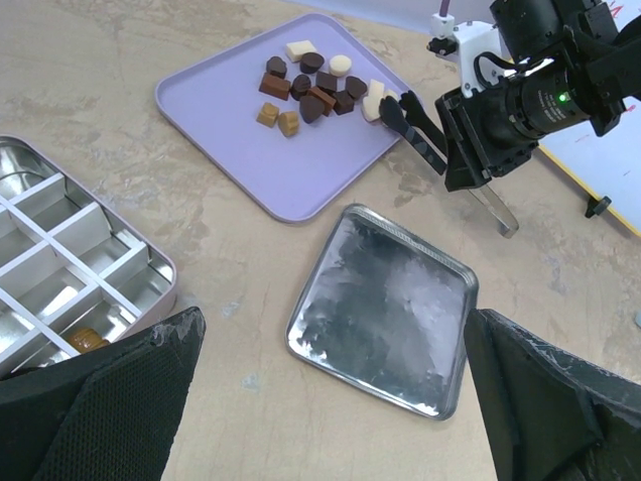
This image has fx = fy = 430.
Q: Can you tell if pixel x=472, y=29 is more than 40 inches away from the camera?
Options: No | Yes
A: No
Q: What's the depth of pixel x=230, y=423 in this frame?
Options: 14.4 inches | 5.6 inches | 23.1 inches | 9.0 inches
A: 14.4 inches
Q: Let me check the distance from pixel x=472, y=29 to pixel x=331, y=290.
Options: 3.9 inches | 6.6 inches | 11.3 inches
A: 11.3 inches
Q: What's the depth to pixel x=602, y=67?
Options: 11.1 inches | 7.3 inches
A: 11.1 inches
Q: how far pixel x=628, y=411 from pixel x=230, y=423
Options: 7.4 inches | 13.7 inches
A: 13.7 inches
Q: please estimate depth for pixel x=458, y=371
Options: 10.2 inches | 17.4 inches
A: 17.4 inches
Q: Work out how far pixel x=546, y=283 is from the camera's viewpoint.
Options: 9.9 inches | 21.5 inches | 4.6 inches | 46.5 inches
A: 21.5 inches
Q: Camera distance of pixel x=628, y=411?
Options: 1.2 inches | 5.1 inches | 2.5 inches | 10.5 inches
A: 2.5 inches
